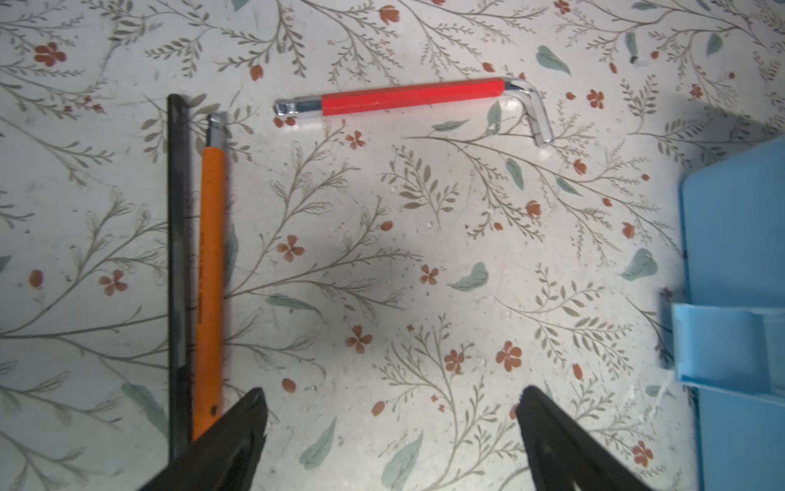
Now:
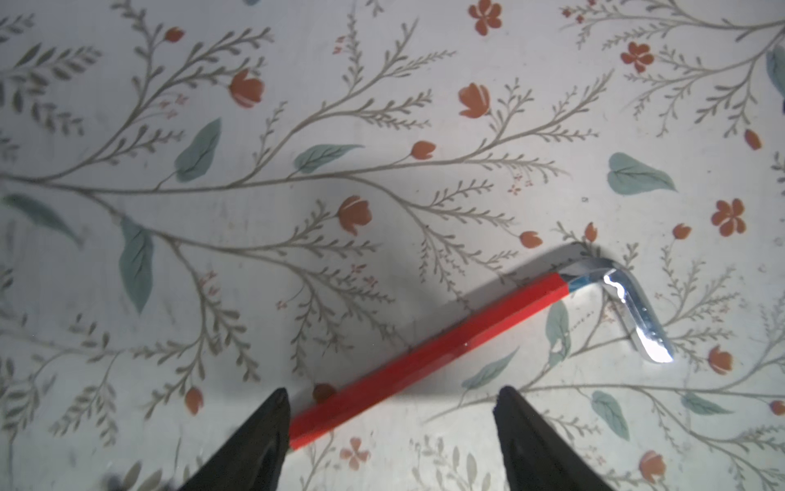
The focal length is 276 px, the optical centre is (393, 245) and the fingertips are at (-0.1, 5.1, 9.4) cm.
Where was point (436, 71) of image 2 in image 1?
out of view
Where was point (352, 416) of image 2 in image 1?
[357, 112]
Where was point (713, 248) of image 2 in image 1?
[585, 110]
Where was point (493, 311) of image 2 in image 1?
[460, 86]
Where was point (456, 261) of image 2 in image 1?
[443, 61]
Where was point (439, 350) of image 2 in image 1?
[421, 95]
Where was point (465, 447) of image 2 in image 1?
[426, 160]
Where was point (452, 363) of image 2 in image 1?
[428, 108]
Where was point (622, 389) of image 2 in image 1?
[524, 162]
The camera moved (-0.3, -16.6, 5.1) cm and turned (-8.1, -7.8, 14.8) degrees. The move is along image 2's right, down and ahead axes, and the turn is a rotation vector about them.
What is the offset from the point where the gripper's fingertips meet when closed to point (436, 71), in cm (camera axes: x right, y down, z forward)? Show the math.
In image 1: out of view, so can't triangulate
Estimated depth ~ 12.9 cm
Right of the camera ~ 2.0 cm
Down from the camera ~ -7.6 cm
From the fingertips = (right, down, depth) - fingertips = (2.0, -7.6, 12.9) - (-0.1, 5.1, 9.4) = (2.1, -12.7, 3.5) cm
Would the fingertips close on that exact spot? no
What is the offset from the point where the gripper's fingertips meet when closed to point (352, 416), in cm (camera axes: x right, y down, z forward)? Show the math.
In image 1: (357, 112)
Lens distortion: small
Corrected for the turn = (357, 112) rotated by (8.1, 7.8, -14.8) degrees = (353, 73)
Shift in y = 73 - 416 = -343 px
Pixels from centre = 73 - 245 = -172 px
Depth = (focal length * move down - pixels from centre * move ahead) / shift = (276 * (-16.6) - (-172) * 5.1) / (-343) = (-4581.6 - (-877.2)) / (-343) = -3704.4 / (-343) = 10.8 cm
Right of the camera ~ -1.6 cm
Down from the camera ~ 6.2 cm
From the fingertips = (right, down, depth) - fingertips = (-1.6, 6.2, 10.8) - (-0.1, 5.1, 9.4) = (-1.5, 1.1, 1.4) cm
Would the fingertips close on that exact spot? maybe
